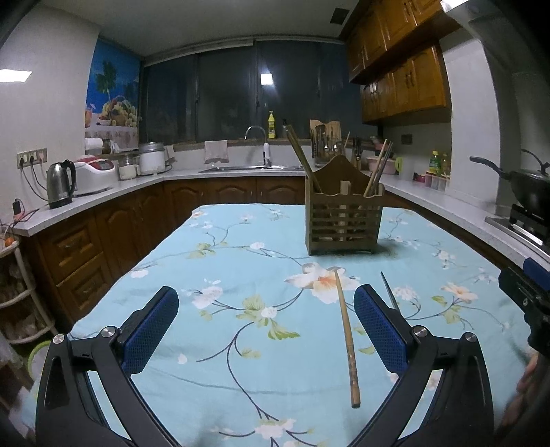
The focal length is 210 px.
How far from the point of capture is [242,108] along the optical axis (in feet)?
6.160

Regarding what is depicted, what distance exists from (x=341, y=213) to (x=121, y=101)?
91.60 inches

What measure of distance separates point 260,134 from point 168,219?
1116 millimetres

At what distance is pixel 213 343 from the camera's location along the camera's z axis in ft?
0.642

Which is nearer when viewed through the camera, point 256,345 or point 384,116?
point 256,345

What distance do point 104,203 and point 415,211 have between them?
1.429 metres

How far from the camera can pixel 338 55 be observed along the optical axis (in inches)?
63.12

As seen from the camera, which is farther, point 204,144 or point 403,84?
point 204,144

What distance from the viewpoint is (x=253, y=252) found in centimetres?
40.0

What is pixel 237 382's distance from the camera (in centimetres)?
15.2

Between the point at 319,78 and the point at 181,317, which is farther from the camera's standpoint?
the point at 319,78

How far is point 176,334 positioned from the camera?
0.202 m

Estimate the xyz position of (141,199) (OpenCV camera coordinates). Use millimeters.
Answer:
(-791, -167, 1190)

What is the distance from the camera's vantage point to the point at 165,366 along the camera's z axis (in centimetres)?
15.9

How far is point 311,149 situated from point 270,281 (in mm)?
1577

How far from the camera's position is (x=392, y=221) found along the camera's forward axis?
1.815 ft

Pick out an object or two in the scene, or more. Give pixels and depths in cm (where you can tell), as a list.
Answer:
- kettle (61, 183)
- wooden chopstick (346, 330): 20.9 cm
- sink tap (266, 154): 172.5 cm
- slatted wooden holder (341, 220): 36.6 cm
- desk (220, 261): 36.9 cm

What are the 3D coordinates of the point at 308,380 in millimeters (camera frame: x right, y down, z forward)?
(40, 140, 153)
